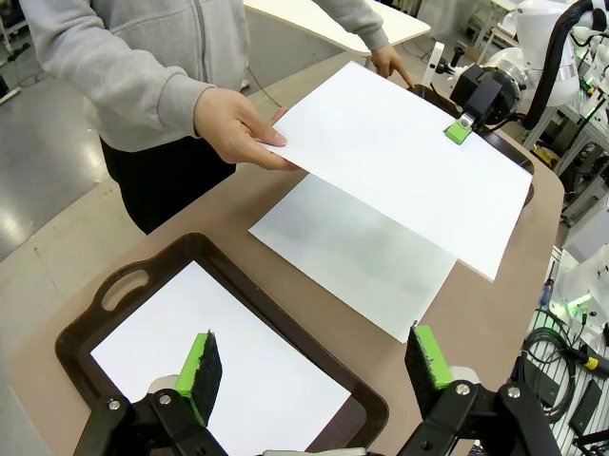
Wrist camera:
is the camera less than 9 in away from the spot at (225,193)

No

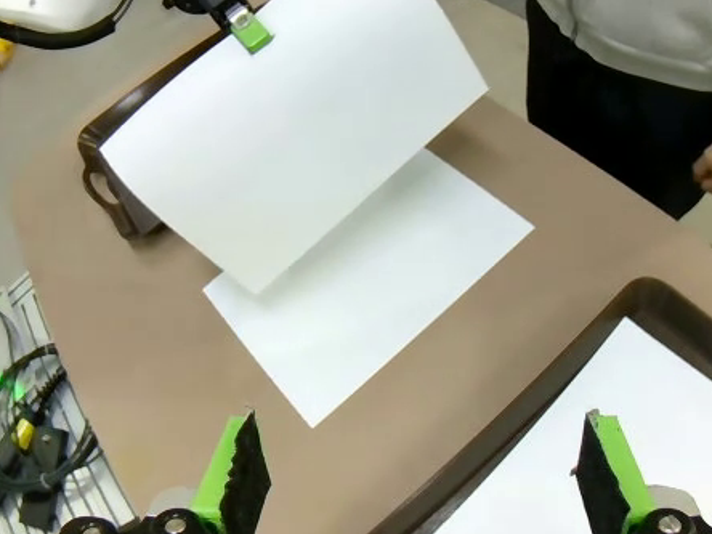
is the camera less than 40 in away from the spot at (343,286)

Yes

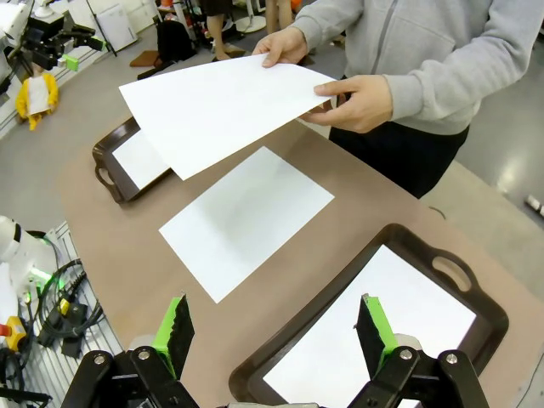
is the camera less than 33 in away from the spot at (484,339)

Yes

